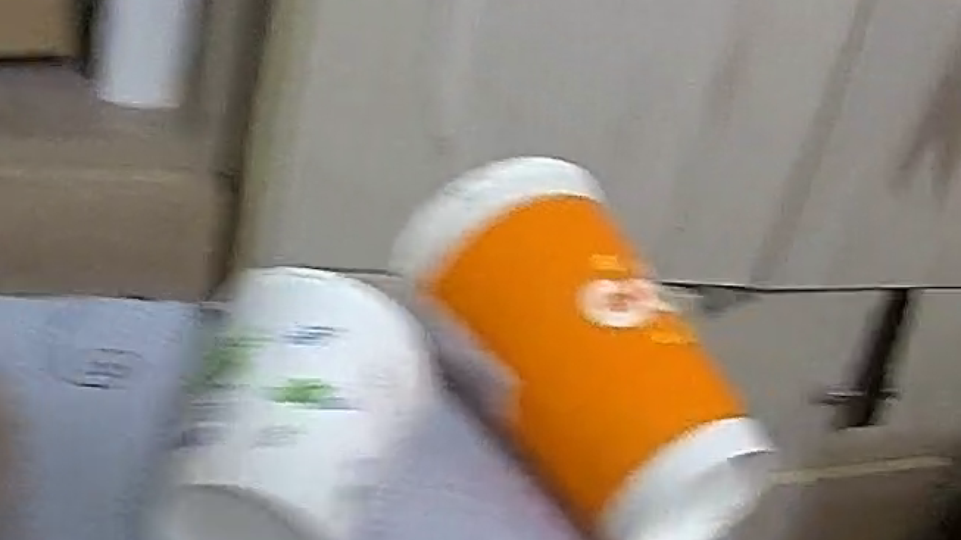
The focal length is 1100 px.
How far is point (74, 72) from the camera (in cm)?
74.8
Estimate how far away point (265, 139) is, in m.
0.64
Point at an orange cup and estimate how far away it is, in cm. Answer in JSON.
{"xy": [545, 311], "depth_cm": 35.8}
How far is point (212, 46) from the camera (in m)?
0.67
